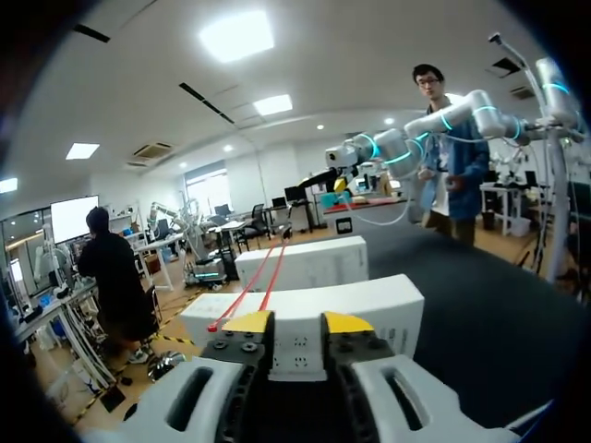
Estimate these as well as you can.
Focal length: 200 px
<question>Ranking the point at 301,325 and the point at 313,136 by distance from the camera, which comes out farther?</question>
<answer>The point at 313,136.</answer>
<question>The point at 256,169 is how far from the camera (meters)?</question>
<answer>5.23 m.</answer>
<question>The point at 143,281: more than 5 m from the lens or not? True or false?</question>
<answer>False.</answer>
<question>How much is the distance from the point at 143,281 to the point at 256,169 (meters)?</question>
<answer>4.08 m.</answer>
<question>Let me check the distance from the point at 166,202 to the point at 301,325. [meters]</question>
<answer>6.19 m.</answer>
